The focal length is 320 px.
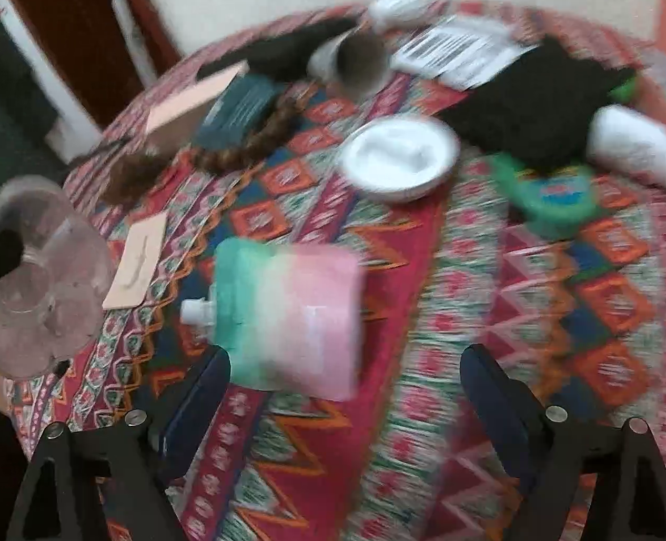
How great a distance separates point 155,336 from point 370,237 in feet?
0.471

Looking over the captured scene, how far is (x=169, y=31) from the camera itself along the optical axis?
0.657 meters

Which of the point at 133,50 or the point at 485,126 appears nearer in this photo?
the point at 485,126

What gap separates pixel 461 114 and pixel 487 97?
0.98 inches

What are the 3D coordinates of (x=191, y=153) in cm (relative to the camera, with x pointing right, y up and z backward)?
(-12.2, 9.9, -24.6)

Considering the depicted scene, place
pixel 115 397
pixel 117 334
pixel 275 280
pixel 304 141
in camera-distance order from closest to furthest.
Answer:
1. pixel 275 280
2. pixel 115 397
3. pixel 117 334
4. pixel 304 141

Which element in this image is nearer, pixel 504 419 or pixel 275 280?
pixel 504 419

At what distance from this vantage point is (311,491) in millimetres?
115

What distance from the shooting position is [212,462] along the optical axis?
0.130 meters

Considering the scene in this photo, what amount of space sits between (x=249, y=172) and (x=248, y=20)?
65.4 centimetres

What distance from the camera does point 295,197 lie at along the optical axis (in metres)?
0.201

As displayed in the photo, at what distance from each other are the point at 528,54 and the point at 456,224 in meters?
0.163

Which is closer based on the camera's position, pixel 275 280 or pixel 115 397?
pixel 275 280

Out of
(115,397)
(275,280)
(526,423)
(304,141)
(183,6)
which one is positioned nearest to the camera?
(526,423)

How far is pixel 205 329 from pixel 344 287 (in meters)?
0.090

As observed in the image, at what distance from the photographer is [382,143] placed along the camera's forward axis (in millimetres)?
170

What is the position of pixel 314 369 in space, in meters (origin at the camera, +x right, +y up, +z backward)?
(-0.008, -0.041, -0.129)

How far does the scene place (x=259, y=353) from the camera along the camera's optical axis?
0.433 ft

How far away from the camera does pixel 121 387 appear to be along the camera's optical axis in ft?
0.544

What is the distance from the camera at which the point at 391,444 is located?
117 mm

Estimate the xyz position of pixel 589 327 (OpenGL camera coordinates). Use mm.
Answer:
(118, -27, -113)

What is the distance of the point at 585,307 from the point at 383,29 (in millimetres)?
365

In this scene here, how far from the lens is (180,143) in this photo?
0.285 metres
